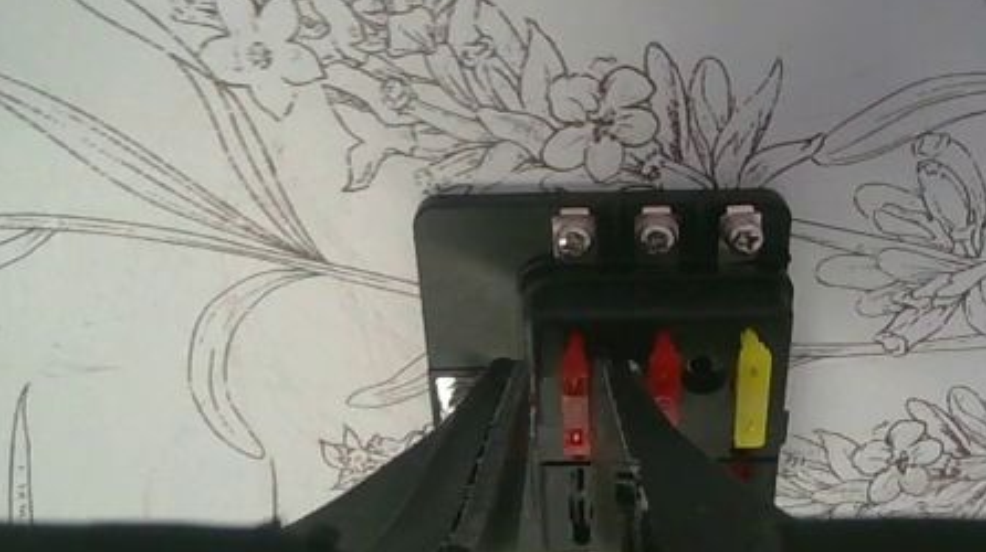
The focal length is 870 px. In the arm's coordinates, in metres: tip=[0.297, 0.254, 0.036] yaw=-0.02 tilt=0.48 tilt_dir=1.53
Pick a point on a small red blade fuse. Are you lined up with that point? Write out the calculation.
Small red blade fuse: at (575, 354)
Going straight down, the gripper lands at: (538, 363)
Gap right in the picture ≈ 0.007 m
Gap up in the picture ≈ 0.003 m
Picture right, in the arm's axes = (cos(yaw), sin(yaw)) = (cos(-0.02), sin(-0.02)) = (1.000, -0.020)
Picture up, in the arm's axes = (-sin(yaw), cos(yaw)) = (0.020, 1.000)
Move = gap right × picture right + gap up × picture up = 0.007 × (1.000, -0.020) + 0.003 × (0.020, 1.000) = (0.007, 0.003) m
Target = tip + move = (0.297, 0.254) + (0.007, 0.003) = (0.304, 0.257) m
Length of the move = √(0.007² + 0.003²) = 0.008 m
Lined up (within 0.02 m)? 0.008 < 0.02, so yes
